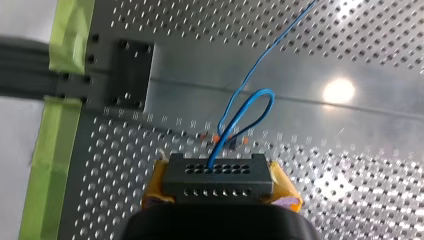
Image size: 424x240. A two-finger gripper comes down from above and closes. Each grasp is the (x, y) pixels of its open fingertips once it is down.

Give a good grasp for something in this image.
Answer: [[231, 97], [252, 129]]

